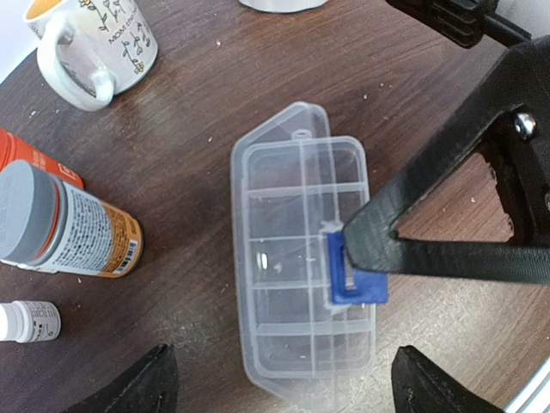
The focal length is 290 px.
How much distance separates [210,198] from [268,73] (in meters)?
0.120

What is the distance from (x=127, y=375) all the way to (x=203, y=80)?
0.238 m

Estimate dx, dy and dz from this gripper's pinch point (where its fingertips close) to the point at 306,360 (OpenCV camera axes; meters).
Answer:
(0.009, 0.005, 0.013)

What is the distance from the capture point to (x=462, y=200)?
19.1cm

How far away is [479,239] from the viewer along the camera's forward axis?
183 millimetres

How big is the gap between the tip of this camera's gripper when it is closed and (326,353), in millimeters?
21

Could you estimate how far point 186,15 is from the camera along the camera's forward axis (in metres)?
0.265

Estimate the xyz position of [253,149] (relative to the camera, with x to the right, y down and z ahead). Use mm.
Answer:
(-14, -34, 144)

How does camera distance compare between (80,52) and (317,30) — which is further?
(317,30)

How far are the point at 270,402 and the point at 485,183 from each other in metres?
0.229

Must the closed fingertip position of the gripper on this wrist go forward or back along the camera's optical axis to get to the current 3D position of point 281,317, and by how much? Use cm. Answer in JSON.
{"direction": "forward", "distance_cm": 2.1}

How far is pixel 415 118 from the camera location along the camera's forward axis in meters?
0.210

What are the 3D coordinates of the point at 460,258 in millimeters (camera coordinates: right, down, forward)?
(47, 12, 67)

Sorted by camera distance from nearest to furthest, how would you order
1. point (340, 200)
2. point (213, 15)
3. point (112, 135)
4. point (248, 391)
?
point (340, 200), point (248, 391), point (112, 135), point (213, 15)

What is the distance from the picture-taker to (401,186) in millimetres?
78

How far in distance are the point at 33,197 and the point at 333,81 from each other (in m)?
0.226

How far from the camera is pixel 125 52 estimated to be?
199mm

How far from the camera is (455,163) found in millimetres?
67

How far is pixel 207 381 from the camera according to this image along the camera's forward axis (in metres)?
0.173

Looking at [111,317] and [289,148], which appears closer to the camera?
[289,148]

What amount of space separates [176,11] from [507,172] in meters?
0.360

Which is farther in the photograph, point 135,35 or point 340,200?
point 135,35

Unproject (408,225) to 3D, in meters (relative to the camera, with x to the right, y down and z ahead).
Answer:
(0.088, 0.007, 0.190)

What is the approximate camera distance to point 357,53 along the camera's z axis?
231 millimetres

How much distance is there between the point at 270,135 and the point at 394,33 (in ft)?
0.670

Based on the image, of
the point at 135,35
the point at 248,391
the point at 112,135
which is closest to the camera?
the point at 248,391

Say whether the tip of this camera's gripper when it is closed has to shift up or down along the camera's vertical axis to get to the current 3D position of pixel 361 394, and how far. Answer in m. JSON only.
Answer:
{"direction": "down", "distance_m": 0.067}
